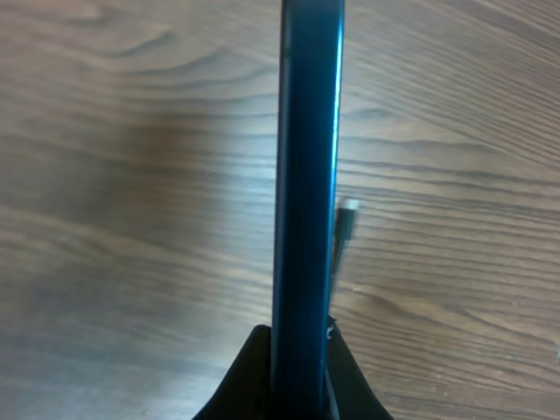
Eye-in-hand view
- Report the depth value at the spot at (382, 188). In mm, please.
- around 259 mm
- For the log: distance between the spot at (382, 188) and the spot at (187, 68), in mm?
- around 147 mm
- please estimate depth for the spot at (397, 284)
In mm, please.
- around 269 mm
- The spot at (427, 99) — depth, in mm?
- around 261 mm
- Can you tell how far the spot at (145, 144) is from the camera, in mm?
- around 223 mm
